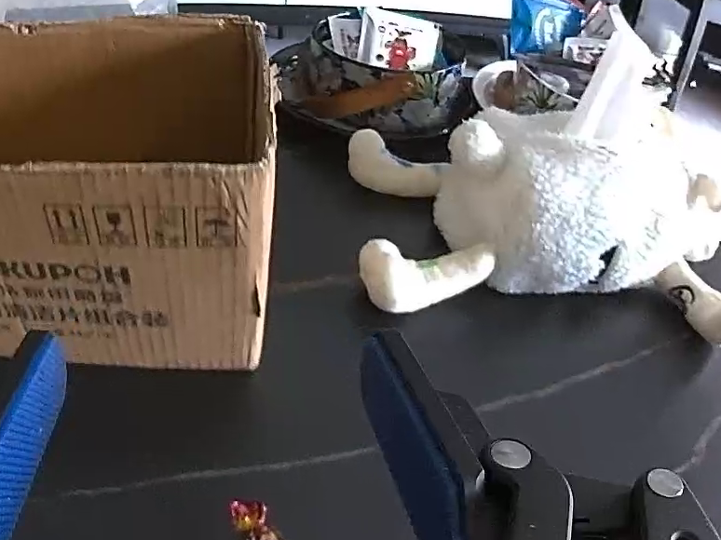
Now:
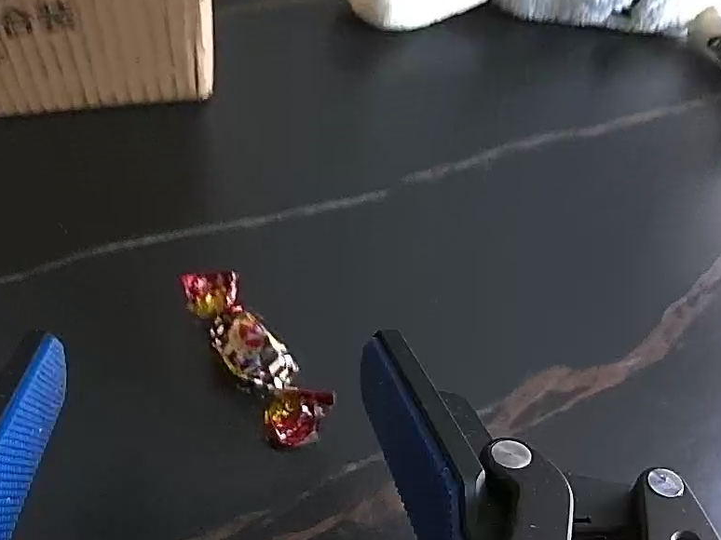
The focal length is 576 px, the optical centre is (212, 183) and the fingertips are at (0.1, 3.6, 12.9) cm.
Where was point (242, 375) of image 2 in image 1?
out of view
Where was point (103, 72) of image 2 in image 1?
[183, 352]
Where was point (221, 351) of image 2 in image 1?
out of view
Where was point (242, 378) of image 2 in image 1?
out of view
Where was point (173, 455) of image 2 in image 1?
out of view
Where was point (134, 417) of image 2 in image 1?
out of view
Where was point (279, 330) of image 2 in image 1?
out of view
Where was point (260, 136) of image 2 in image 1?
[291, 402]
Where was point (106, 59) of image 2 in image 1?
[187, 346]
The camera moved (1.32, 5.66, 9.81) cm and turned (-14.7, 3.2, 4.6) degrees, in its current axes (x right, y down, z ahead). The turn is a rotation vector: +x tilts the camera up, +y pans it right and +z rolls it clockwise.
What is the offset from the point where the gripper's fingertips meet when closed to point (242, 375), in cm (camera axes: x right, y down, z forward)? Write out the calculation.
Match in image 1: out of view, so can't triangulate
Depth ≈ 15.5 cm
Right of the camera ≈ 0.8 cm
Down from the camera ≈ 5.4 cm
From the fingertips = (right, down, depth) − fingertips = (0.8, 5.4, 15.5) − (0.1, 3.6, 12.9) = (0.7, 1.8, 2.6) cm
Between the fingers? no
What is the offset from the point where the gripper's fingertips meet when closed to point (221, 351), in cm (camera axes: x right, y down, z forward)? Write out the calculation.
Match in image 1: out of view, so can't triangulate
Depth ≈ 15.9 cm
Right of the camera ≈ 0.3 cm
Down from the camera ≈ 4.8 cm
From the fingertips = (right, down, depth) − fingertips = (0.3, 4.8, 15.9) − (0.1, 3.6, 12.9) = (0.2, 1.2, 3.0) cm
Between the fingers? no
